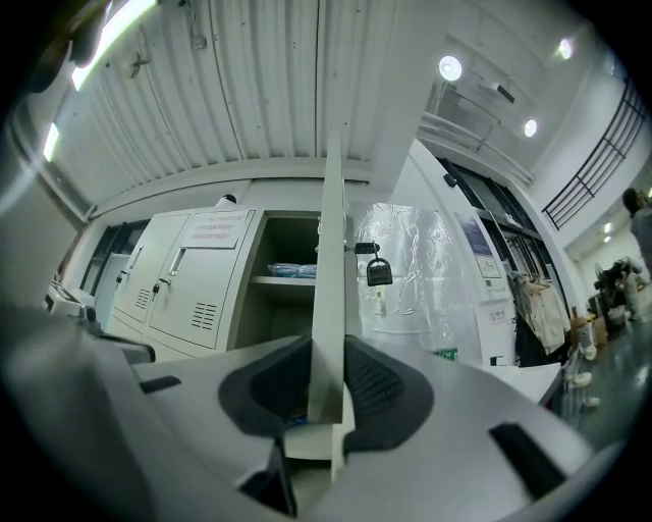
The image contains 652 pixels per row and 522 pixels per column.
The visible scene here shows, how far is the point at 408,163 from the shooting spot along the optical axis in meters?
1.622

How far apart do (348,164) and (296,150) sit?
500 mm

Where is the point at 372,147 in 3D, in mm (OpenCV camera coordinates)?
(385, -1020, 1167)

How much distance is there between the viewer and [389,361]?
0.072m

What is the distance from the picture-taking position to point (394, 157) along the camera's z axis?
3.283ft

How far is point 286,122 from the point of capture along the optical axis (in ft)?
3.266

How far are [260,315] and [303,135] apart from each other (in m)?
1.417

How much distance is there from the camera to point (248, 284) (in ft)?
1.265

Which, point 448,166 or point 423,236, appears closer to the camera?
point 423,236

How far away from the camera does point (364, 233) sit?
52.3cm

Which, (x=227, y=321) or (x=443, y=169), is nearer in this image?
(x=227, y=321)

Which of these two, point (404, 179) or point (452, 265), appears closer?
point (452, 265)

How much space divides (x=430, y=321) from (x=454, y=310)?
0.349 feet

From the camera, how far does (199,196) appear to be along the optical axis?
1.262 m

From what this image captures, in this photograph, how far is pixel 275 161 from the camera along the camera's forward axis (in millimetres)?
1243

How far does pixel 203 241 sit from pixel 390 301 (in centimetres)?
60.1

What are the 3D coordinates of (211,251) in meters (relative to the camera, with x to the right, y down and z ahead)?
(-0.351, -0.030, 0.392)
